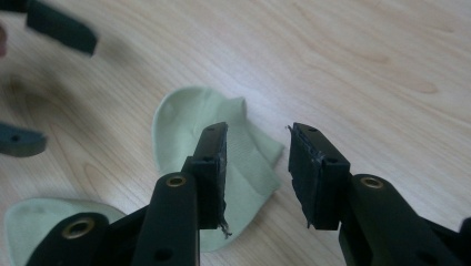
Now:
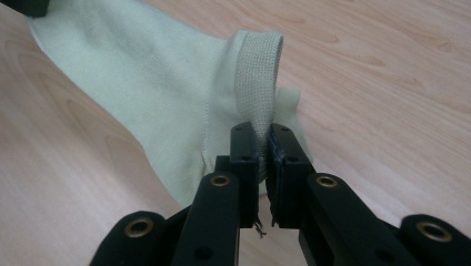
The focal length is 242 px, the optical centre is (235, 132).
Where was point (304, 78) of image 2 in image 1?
[394, 146]
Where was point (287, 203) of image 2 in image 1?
on the gripper
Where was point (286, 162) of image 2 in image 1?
on the gripper
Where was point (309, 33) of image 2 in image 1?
[395, 79]
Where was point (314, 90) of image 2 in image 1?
[409, 166]
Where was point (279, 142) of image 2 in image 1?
on the gripper
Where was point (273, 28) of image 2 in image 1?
[347, 69]
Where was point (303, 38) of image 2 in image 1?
[388, 85]
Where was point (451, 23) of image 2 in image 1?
out of view
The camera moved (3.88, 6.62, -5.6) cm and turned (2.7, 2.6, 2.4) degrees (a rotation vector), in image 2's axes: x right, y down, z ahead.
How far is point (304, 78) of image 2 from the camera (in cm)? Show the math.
Same point in image 1: (394, 146)
Lens distortion: small
Corrected for the turn = (394, 146) rotated by (-2.7, -2.6, -2.4) degrees = (380, 151)
Disparity in x = 380 - 304 = 76 px
Pixels from centre = 380 - 235 = 145 px
Depth = (focal length * move right - pixels from centre * move ahead) / disparity = (242 * 3.88 - 145 * (-5.6)) / 76 = (938.96 - (-812)) / 76 = 1750.96 / 76 = 23.0 cm
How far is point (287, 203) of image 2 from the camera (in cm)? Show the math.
Same point in image 1: it moves with the camera, so can't triangulate
Depth by eye: about 7.7 cm
